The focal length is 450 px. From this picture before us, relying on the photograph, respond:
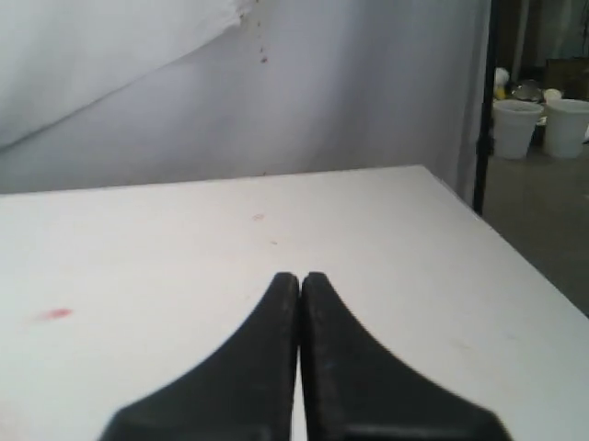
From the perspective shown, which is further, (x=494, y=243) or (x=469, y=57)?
(x=469, y=57)

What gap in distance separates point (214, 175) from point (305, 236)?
339mm

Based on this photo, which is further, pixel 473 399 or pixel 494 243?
pixel 494 243

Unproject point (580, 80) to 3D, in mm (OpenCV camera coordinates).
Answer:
(1545, -653, 2463)

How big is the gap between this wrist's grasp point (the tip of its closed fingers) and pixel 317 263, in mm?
358

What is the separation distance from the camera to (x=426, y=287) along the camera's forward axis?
1.439 ft

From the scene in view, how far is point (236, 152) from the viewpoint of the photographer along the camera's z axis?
31.31 inches

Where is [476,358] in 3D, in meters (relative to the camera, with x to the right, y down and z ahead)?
(0.142, 0.123, 0.356)

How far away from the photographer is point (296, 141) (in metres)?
0.792

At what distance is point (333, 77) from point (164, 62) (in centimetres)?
26.6

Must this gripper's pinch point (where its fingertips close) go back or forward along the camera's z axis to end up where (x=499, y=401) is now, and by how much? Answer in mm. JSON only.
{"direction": "forward", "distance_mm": 200}

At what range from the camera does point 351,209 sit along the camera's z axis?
0.588 metres

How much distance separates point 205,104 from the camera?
74.2 centimetres

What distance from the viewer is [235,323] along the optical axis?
393 mm

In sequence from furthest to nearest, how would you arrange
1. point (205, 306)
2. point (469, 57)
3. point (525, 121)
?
point (525, 121)
point (469, 57)
point (205, 306)

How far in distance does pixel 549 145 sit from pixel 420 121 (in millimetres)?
1854

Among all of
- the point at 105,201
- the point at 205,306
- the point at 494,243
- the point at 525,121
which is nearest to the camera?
the point at 205,306

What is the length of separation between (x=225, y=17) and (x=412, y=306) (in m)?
0.494

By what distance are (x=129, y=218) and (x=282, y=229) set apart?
7.65 inches

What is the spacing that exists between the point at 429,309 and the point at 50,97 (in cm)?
63.4

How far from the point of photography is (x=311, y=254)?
1.609 feet

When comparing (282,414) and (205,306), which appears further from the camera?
(205,306)

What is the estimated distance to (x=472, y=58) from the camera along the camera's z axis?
75.2 centimetres

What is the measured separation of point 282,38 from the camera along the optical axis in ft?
2.287

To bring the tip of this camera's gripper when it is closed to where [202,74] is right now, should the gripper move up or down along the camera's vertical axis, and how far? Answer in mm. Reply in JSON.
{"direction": "up", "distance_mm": 233}

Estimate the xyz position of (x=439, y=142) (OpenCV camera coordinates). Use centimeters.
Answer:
(26.4, -10.6, 82.2)

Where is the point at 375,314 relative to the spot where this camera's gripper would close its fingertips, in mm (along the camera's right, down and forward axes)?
(71, 67, 282)
